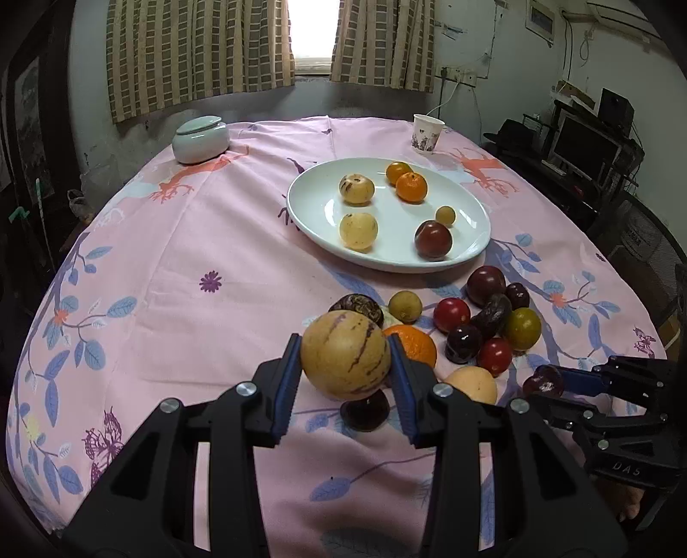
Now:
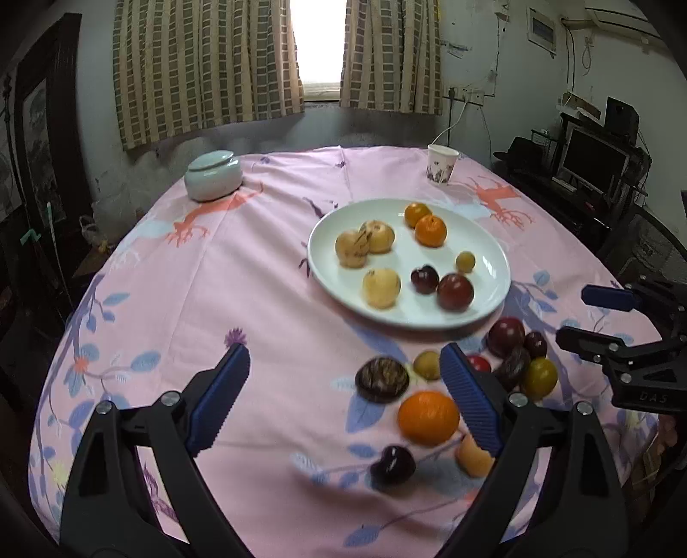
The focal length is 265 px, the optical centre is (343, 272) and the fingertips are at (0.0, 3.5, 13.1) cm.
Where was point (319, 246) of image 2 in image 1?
[298, 195]
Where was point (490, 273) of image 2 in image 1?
[470, 224]
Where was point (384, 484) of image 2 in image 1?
[356, 430]
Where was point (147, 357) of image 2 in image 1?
[123, 303]
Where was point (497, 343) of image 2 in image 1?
[476, 291]
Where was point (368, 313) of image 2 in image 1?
[344, 252]
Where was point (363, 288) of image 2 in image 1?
[340, 231]
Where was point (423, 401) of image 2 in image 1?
[397, 333]
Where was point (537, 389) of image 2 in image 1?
[520, 338]
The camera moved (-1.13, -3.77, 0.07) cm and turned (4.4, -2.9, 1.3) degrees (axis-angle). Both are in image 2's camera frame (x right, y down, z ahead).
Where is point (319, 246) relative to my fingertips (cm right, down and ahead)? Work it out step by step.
Match in image 1: (298, 195)
Lens distortion: too large to triangulate
Estimated depth ≈ 32.5 cm
Right of the camera = (x − centre x) × depth ÷ focal length = (319 − 343) × 32.5 ÷ 265 = -2.9 cm
Down from the camera = (y − centre y) × depth ÷ focal length = (246 − 272) × 32.5 ÷ 265 = -3.2 cm
Offset = (right, down, depth) − fingertips = (-2.9, -3.2, 32.5) − (0.0, 3.5, 13.1) = (-2.9, -6.7, 19.4) cm
Between the fingers? no
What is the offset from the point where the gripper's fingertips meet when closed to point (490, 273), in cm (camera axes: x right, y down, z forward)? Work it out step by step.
Match in image 1: (470, 224)
Lens distortion: too large to triangulate
Estimated depth ≈ 30.4 cm
Right of the camera ≈ 19.0 cm
Down from the camera ≈ 0.1 cm
Offset = (right, down, depth) − fingertips = (19.0, 0.1, 30.4) − (0.0, 3.5, 13.1) = (19.0, -3.4, 17.3) cm
Between the fingers? no
